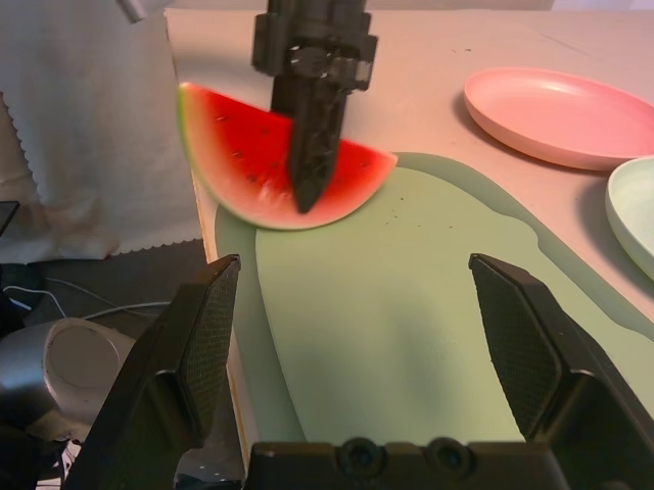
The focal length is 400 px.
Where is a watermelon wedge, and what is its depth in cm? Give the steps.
Position in the image: (237, 143)
Edges: (253, 223), (289, 120)
Apparent size = √((289 − 253)² + (223 − 120)²) = 109 px
True size ≈ 6.7 cm
Depth = focal length × true size ÷ apparent size = 400 × 6.7 ÷ 109 = 24.6 cm
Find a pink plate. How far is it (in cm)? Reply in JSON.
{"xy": [566, 119], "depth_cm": 39.2}
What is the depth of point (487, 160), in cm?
34.8
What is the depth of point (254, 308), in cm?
21.9
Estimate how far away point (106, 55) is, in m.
0.92
